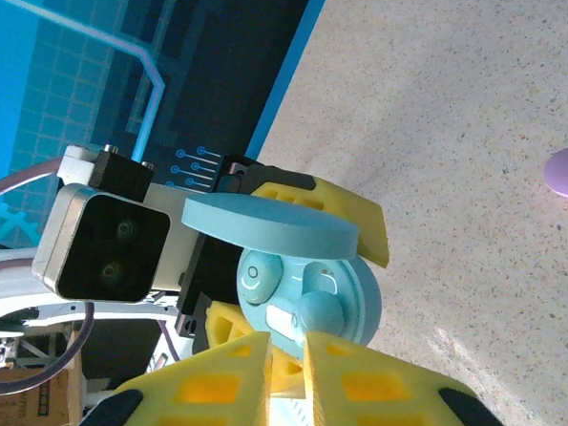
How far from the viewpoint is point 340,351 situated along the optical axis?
7.9cm

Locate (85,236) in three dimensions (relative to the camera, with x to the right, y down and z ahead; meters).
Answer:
(-0.072, 0.009, 0.135)

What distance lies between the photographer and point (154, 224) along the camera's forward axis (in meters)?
0.157

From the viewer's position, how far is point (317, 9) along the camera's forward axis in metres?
0.692

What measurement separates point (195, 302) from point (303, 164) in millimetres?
478

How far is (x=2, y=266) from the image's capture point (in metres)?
0.339

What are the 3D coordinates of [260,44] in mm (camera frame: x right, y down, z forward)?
(-47, -333, 734)

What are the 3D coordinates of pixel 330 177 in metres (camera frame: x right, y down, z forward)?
(0.071, -0.055, 0.572)

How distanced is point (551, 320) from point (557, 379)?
0.046 meters

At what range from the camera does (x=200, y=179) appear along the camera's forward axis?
81.5 centimetres

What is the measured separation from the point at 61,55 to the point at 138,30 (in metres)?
0.132

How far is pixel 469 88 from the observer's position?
409mm

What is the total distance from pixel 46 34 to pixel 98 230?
609 millimetres

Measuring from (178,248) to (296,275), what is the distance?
3.33 inches

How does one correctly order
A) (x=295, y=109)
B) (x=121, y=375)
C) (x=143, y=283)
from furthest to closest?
1. (x=121, y=375)
2. (x=295, y=109)
3. (x=143, y=283)

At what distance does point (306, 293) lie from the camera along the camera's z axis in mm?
114

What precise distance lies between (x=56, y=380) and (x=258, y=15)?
1.961 meters

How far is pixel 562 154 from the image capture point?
0.304 metres

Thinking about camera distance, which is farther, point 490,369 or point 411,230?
point 411,230

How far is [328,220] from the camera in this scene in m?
0.105

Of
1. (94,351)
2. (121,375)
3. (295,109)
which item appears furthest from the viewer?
(121,375)

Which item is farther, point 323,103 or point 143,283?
point 323,103

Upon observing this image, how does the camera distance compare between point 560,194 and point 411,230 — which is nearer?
point 560,194
